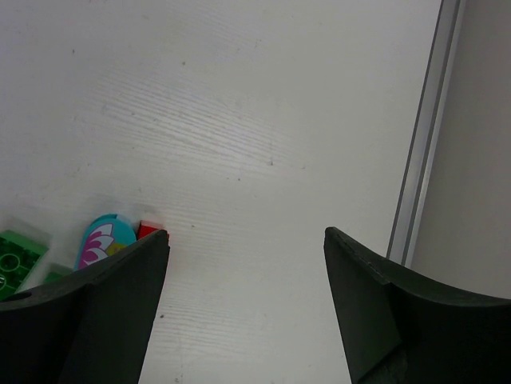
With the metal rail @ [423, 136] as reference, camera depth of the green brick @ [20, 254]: closer.
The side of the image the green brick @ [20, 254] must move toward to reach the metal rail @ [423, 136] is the right.
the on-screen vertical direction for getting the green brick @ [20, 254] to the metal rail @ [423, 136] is up
